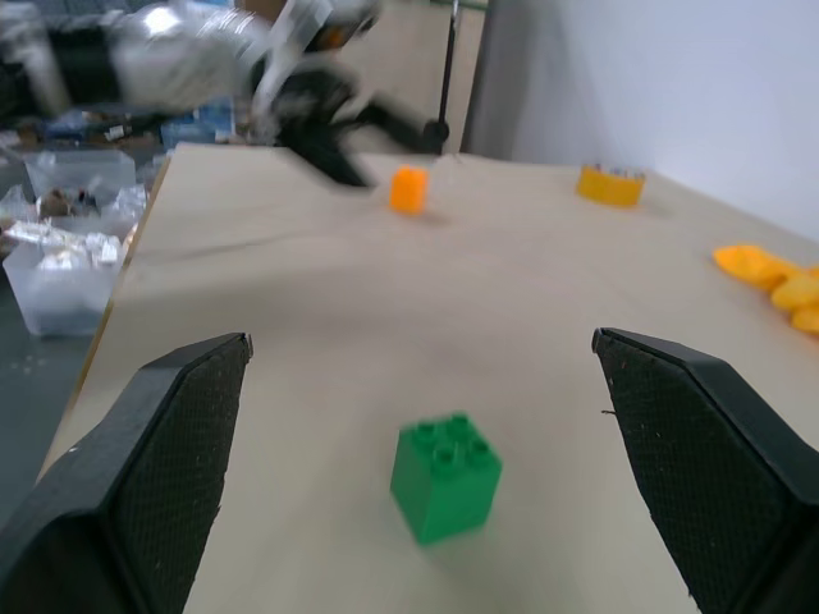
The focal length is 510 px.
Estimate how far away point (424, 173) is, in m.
0.54
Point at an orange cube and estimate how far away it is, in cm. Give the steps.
Position in the image: (407, 188)
Edges: (405, 214), (411, 166)
Size in the image = √((411 − 405)² + (214 − 166)²) = 48 px
Physical size ≈ 5.1 cm
Distance from the camera = focal length × physical size ÷ size in the image = 510 × 5.1 ÷ 48 = 54.2 cm
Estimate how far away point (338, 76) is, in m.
0.32
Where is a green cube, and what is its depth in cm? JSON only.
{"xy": [447, 476], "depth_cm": 19.1}
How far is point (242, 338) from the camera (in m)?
0.10
